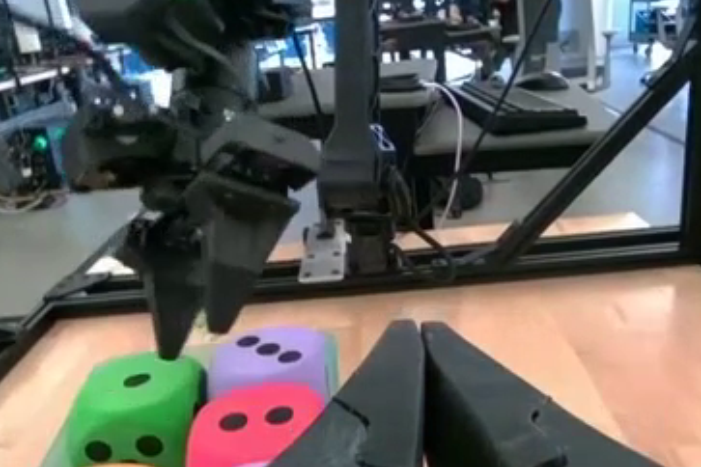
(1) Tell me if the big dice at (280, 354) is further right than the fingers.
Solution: No.
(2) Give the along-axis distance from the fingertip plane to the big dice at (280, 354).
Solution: 0.285 metres.
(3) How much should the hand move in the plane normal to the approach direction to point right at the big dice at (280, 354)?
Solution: 0.066 metres to the left; 0.172 metres down.
